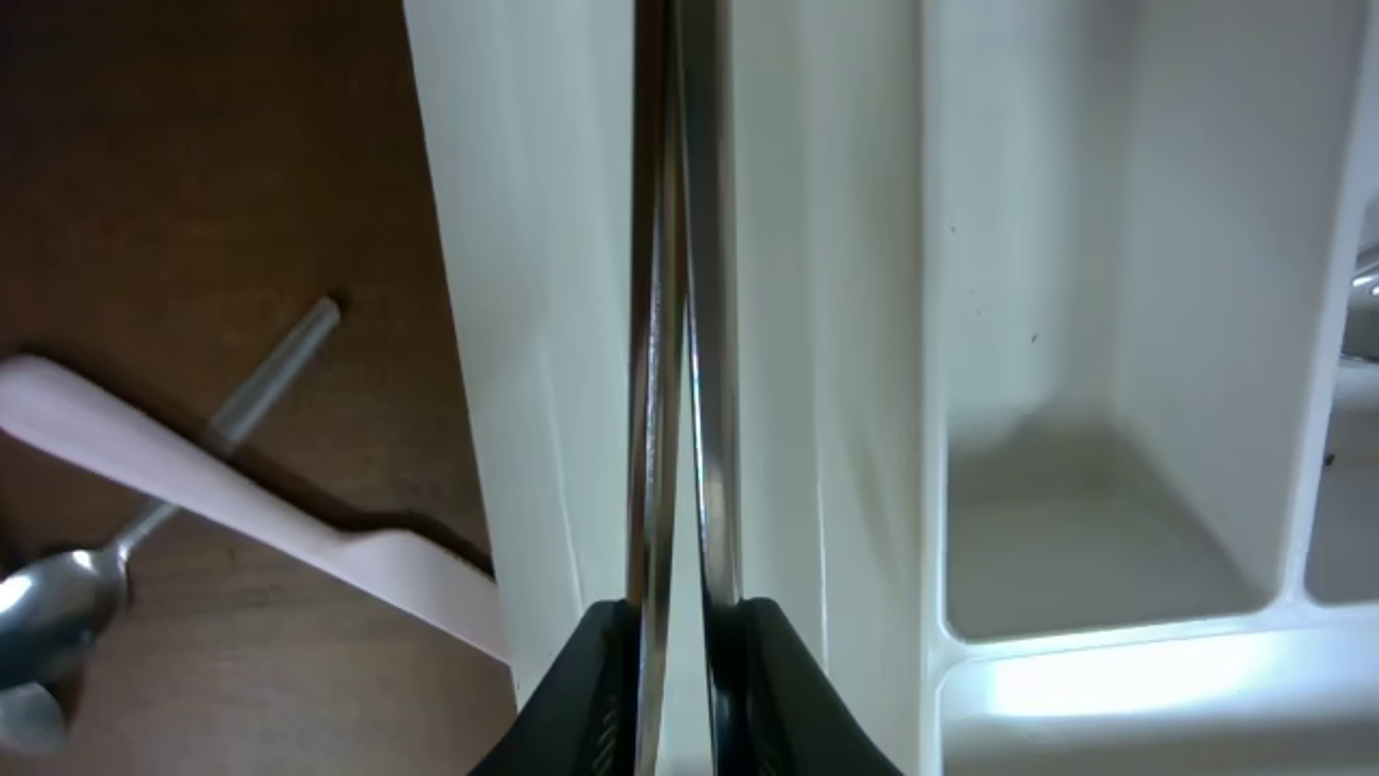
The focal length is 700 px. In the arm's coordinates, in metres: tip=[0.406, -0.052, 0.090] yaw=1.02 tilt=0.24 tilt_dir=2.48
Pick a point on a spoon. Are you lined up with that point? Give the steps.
Spoon: at (65, 593)
Spot straight below the gripper: (678, 434)
Error right in the picture ~ -0.173 m
Error up in the picture ~ -0.049 m
Picture right, in the arm's axes = (cos(yaw), sin(yaw)) = (cos(1.02), sin(1.02)) = (0.523, 0.852)
Picture up, in the arm's axes = (-sin(yaw), cos(yaw)) = (-0.852, 0.523)
Move = error right * picture right + error up * picture up = -0.173 * (0.523, 0.852) + (-0.049) * (-0.852, 0.523) = (-0.049, -0.173) m
New position = tip + move = (0.406, -0.052) + (-0.049, -0.173) = (0.357, -0.225) m
Length of the move = sqrt((-0.049)**2 + (-0.173)**2) = 0.180 m
Lined up (within 0.02 m)? 0.180 >= 0.02, so no
